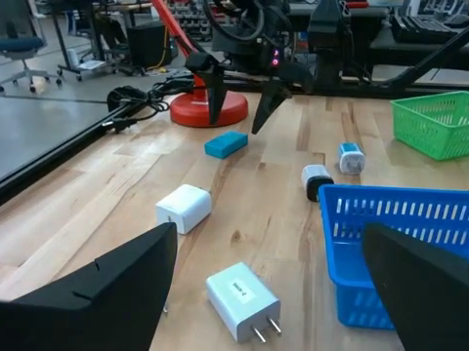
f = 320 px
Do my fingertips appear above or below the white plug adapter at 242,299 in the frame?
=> Above
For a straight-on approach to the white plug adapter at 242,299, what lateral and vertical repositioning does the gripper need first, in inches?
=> 0.4 in left and 3.8 in down
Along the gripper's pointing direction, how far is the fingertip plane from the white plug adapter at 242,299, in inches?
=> About 3.1 in
